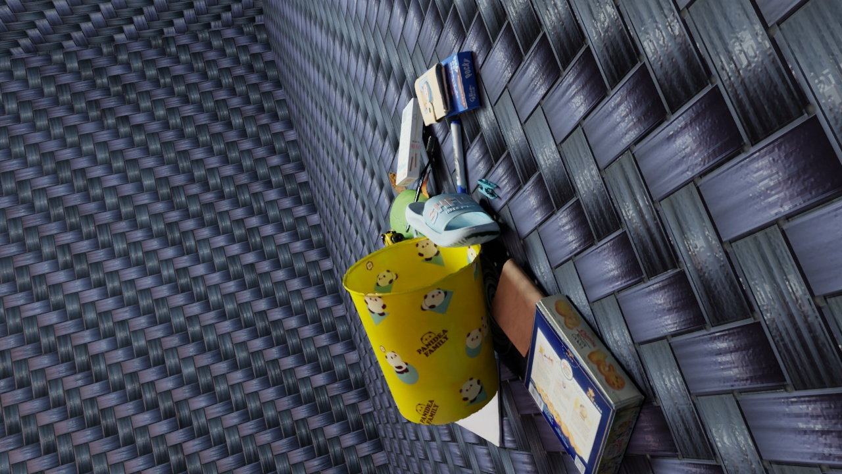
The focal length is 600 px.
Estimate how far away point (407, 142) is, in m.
1.162
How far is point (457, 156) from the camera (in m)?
1.022
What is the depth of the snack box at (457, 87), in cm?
97.3
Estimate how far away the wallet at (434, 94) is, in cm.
99.0
